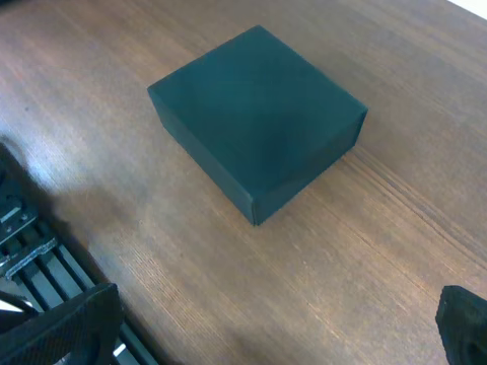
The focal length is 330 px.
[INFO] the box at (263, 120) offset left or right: left by 0.8in
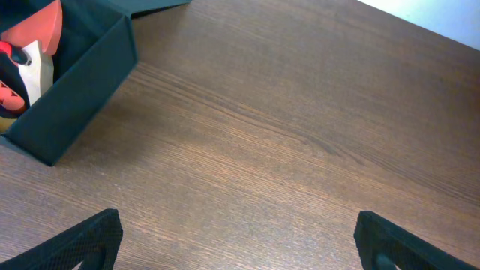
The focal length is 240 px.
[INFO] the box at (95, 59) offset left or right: left by 6.2in
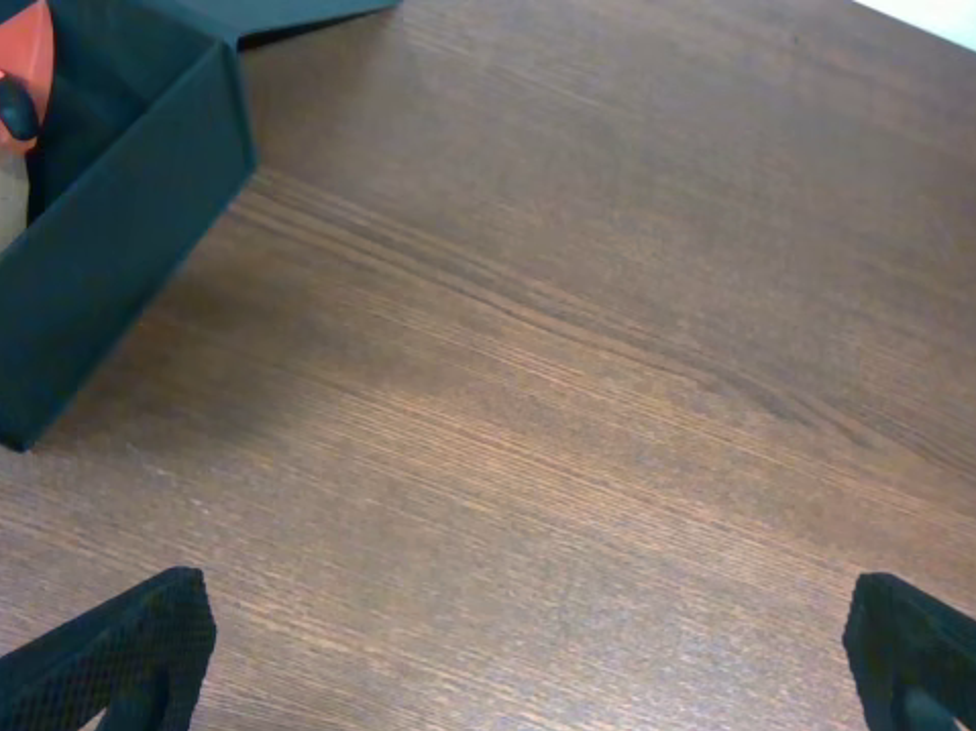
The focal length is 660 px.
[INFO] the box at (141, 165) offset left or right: left by 6.3in
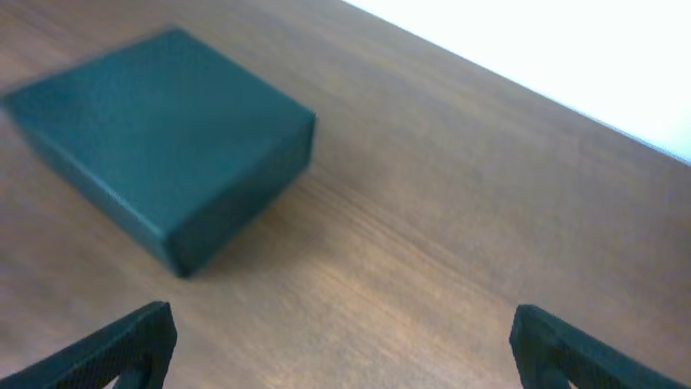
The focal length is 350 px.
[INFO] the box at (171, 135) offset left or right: left by 5.9in
